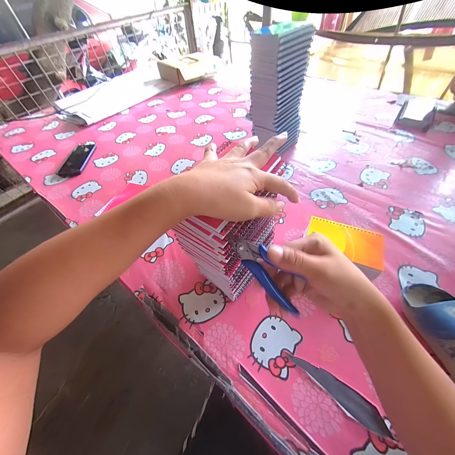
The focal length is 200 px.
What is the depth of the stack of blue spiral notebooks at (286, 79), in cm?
56.8
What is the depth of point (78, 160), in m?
0.697
